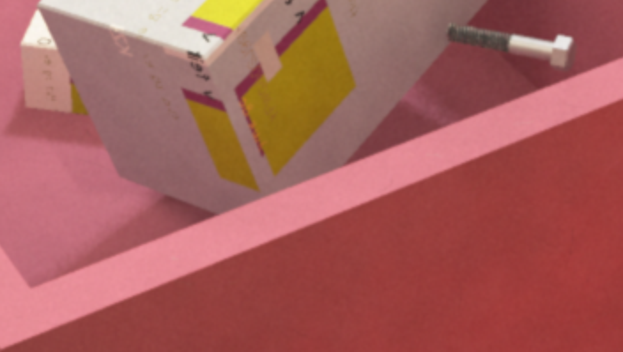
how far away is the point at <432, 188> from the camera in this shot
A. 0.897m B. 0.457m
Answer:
B
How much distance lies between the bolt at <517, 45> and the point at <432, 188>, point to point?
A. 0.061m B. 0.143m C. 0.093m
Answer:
B
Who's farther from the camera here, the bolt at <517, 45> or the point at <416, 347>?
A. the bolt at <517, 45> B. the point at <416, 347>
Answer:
A
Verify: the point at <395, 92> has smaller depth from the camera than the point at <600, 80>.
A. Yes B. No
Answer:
B
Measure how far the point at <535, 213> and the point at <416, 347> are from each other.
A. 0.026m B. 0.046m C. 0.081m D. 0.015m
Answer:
B
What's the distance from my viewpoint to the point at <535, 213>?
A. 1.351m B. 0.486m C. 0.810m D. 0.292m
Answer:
B
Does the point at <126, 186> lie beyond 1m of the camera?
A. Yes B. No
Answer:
B
